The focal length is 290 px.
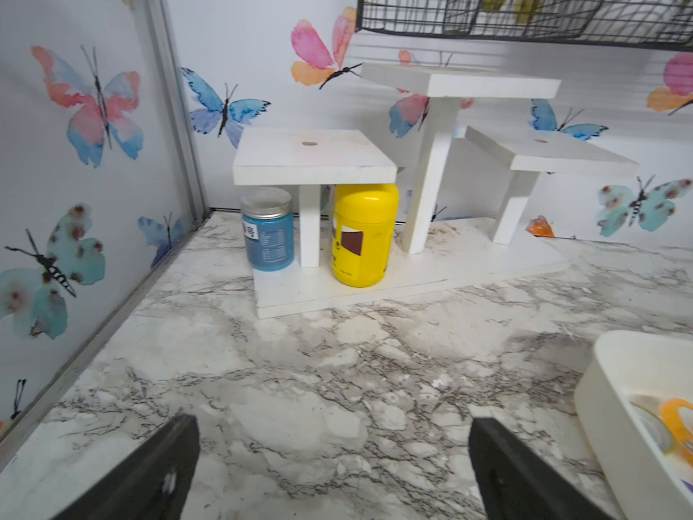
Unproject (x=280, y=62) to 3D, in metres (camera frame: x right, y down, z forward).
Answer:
(-0.098, -0.274, 0.432)

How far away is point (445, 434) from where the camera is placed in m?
0.249

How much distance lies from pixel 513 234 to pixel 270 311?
0.379m

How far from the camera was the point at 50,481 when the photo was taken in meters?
0.194

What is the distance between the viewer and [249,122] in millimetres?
475

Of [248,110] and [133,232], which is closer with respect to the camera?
[133,232]

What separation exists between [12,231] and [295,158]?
0.272 meters

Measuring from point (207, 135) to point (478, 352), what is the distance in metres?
0.505

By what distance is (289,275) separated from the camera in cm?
36.6

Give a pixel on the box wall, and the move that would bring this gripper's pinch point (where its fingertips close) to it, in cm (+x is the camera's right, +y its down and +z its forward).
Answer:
[614,405], offset (19.9, 4.7, 12.5)

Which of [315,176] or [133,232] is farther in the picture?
[133,232]

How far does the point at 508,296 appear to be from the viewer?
1.305 feet

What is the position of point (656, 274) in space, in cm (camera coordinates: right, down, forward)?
(47.0, 2.0, 46.7)

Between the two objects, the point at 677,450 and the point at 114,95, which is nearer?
the point at 677,450

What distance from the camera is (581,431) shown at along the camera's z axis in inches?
10.35

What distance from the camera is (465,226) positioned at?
0.504 meters

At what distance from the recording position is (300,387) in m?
0.269

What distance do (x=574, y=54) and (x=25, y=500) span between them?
733 millimetres
